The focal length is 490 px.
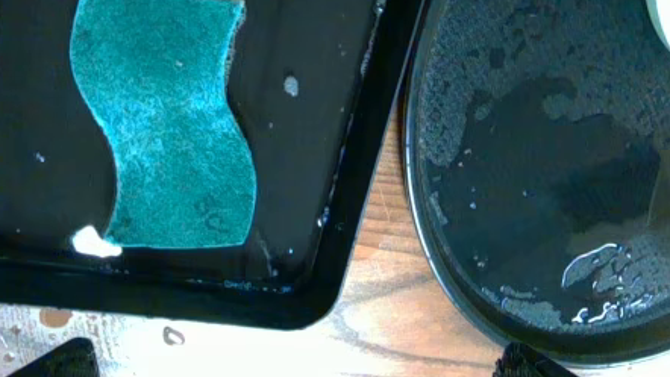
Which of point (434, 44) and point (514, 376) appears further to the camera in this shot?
point (434, 44)

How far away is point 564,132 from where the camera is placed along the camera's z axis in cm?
31.6

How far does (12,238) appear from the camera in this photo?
0.228 metres

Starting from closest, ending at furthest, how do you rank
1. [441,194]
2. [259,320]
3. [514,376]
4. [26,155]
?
[514,376] < [26,155] < [259,320] < [441,194]

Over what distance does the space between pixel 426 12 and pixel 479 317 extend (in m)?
0.187

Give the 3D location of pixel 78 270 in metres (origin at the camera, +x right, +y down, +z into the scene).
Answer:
(-0.131, 0.042, 0.240)

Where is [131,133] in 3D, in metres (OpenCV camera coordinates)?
(-0.099, -0.026, 0.231)

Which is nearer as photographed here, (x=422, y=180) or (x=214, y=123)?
(x=214, y=123)

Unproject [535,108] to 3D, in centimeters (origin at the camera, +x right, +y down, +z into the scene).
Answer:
(11.9, -4.8, 30.4)

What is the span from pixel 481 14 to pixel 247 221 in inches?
6.66

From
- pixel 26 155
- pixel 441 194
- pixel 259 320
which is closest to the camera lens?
pixel 26 155

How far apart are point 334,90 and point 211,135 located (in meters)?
0.069

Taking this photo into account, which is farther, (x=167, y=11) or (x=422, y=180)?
(x=422, y=180)

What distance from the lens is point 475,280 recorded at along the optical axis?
0.325 metres

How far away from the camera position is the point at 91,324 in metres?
0.256

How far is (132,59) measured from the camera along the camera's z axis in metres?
0.222

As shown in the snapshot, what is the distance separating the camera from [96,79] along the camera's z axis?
22.0 cm

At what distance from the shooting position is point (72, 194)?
0.231m

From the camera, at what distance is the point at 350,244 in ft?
0.854

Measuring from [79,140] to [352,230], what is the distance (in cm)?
14.3

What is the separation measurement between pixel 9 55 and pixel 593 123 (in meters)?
0.327

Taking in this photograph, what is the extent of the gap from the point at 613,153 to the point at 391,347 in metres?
0.192

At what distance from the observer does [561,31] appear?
29.4cm
